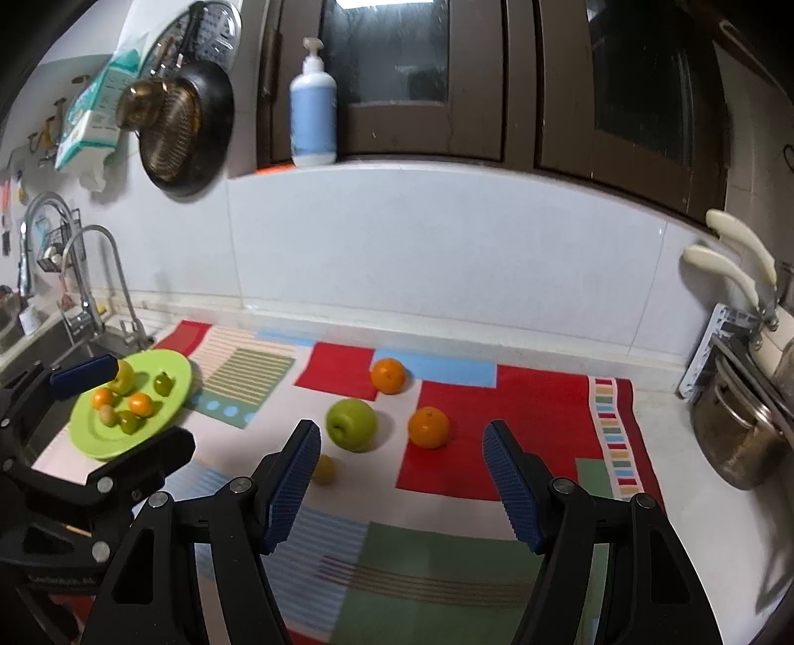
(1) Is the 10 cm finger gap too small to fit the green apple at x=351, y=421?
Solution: No.
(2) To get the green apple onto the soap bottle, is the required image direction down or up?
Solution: Up.
